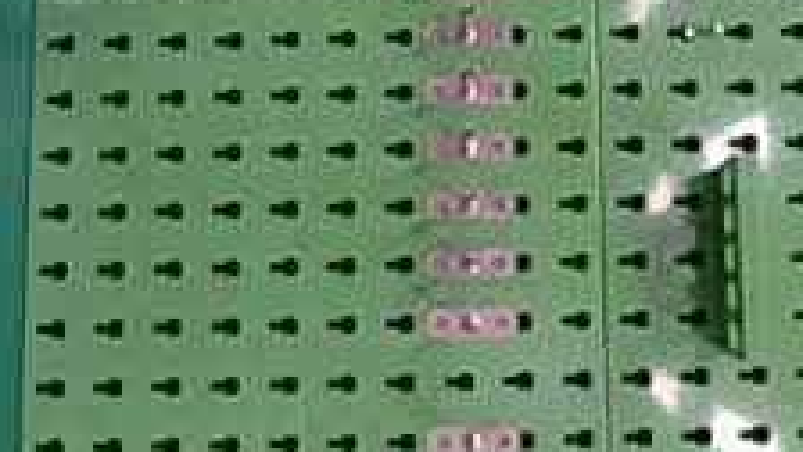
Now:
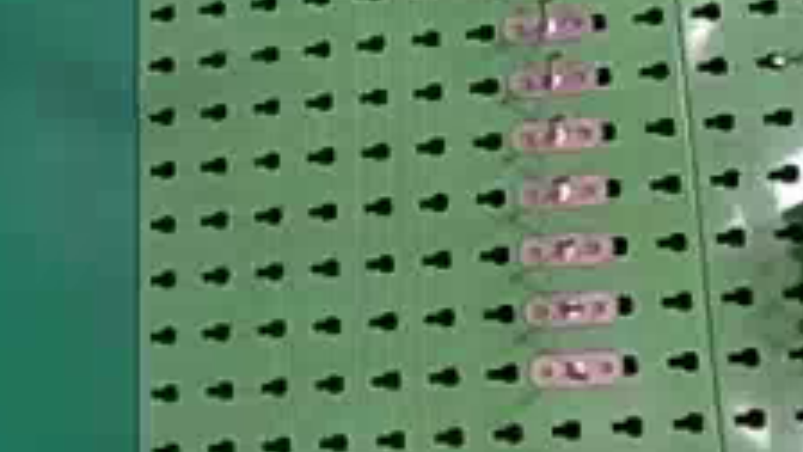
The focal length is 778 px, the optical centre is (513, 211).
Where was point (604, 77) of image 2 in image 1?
[519, 35]
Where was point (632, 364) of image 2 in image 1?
[527, 320]
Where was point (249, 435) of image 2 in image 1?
[137, 375]
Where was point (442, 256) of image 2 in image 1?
[347, 204]
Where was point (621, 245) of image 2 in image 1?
[524, 204]
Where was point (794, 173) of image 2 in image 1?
[695, 144]
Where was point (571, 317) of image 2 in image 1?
[471, 271]
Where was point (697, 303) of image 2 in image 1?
[593, 264]
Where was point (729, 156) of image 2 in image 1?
[635, 122]
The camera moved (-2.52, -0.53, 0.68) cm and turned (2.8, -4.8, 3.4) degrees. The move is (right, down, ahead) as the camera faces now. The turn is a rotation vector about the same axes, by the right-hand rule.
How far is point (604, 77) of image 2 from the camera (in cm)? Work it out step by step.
In image 1: (519, 35)
Lens distortion: small
Without the rotation = (519, 35) rotated by (-2.8, 4.8, -3.4) degrees = (575, 72)
Disparity in x = 575 - 604 = -29 px
Pixels from centre = 575 - 513 = 62 px
Depth = (focal length · move right - pixels from centre · move ahead) / disparity = (778 · (-2.52) - 62 · 0.68) / (-29) = (-1960.56 - 42.16) / (-29) = -2002.72 / (-29) = 69.1 cm
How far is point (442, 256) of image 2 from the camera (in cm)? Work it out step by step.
In image 1: (347, 204)
Lens distortion: small
Without the rotation = (347, 204) rotated by (-2.8, 4.8, -3.4) degrees = (415, 250)
Disparity in x = 415 - 442 = -27 px
Pixels from centre = 415 - 513 = -98 px
Depth = (focal length · move right - pixels from centre · move ahead) / disparity = (778 · (-2.52) - (-98) · 0.68) / (-27) = (-1960.56 - (-66.64)) / (-27) = -1893.92 / (-27) = 70.1 cm
